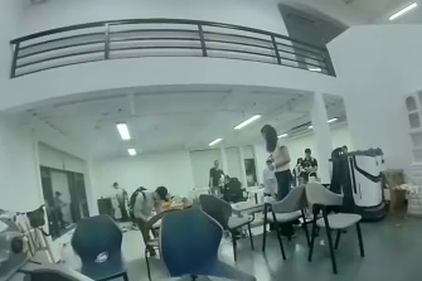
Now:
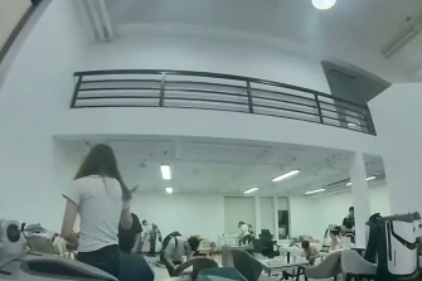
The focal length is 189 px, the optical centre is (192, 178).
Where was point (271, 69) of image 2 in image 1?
[224, 12]
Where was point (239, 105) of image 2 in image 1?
[192, 49]
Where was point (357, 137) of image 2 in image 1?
[316, 78]
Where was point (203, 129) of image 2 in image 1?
[154, 77]
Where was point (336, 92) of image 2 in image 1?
[294, 35]
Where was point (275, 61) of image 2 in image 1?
[228, 3]
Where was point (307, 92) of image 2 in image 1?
[264, 34]
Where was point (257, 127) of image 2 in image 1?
[213, 71]
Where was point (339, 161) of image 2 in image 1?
[300, 104]
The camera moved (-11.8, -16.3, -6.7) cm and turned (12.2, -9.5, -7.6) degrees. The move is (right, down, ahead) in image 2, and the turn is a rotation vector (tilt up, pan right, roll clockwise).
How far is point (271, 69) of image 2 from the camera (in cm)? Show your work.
In image 1: (224, 12)
Lens distortion: too large to triangulate
Depth ≈ 404.3 cm
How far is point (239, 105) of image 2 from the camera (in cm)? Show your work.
In image 1: (192, 49)
Lens distortion: too large to triangulate
Depth ≈ 351.6 cm
